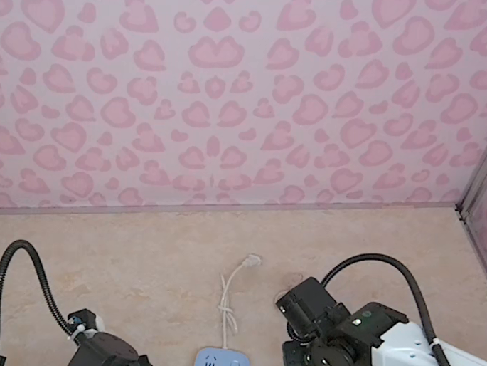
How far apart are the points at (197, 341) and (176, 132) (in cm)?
43.5
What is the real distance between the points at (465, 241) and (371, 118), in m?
0.369
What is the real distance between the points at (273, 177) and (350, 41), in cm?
33.4
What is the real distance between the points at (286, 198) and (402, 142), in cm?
27.5
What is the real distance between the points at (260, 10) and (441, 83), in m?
0.387
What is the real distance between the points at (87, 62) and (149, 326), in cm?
51.3
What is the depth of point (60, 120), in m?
1.089
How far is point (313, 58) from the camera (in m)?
0.991
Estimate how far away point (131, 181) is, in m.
1.204
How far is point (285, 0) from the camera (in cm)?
91.5
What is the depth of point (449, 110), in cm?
107.4
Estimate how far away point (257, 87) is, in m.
1.040
